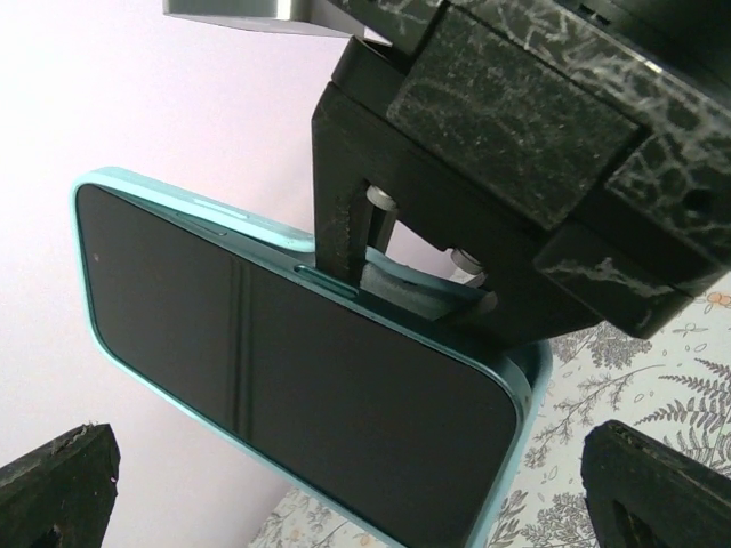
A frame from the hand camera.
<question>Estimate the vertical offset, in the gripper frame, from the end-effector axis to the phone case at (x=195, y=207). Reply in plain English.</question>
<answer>Move 3.0 cm up.</answer>
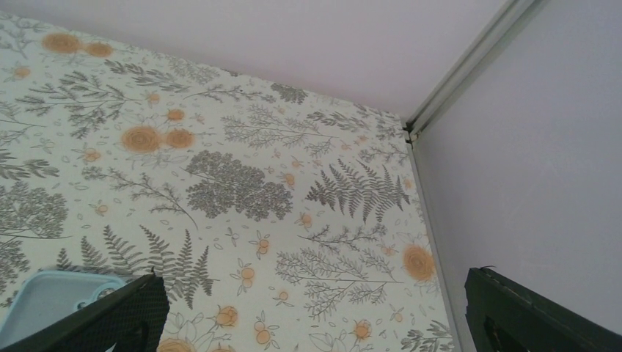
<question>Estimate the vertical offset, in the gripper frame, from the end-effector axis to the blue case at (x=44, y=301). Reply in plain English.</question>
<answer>Move 12.6 cm down.</answer>
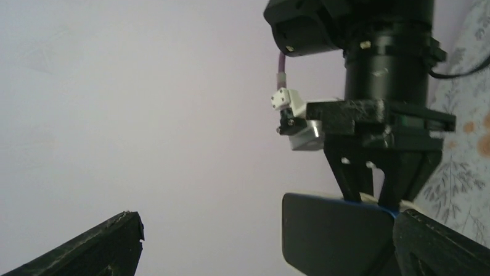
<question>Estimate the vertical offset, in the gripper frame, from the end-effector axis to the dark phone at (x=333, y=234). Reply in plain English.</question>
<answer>Move 9.0 cm down.</answer>
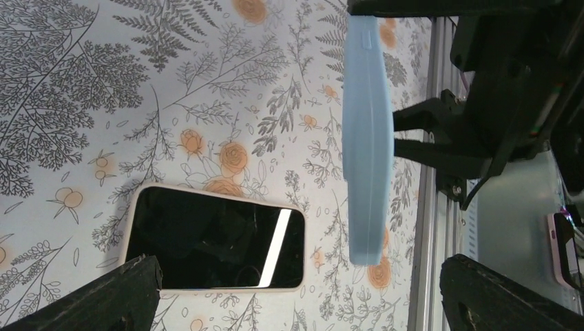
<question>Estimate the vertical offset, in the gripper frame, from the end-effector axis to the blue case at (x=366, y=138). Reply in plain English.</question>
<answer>Move 3.9 cm up.</answer>
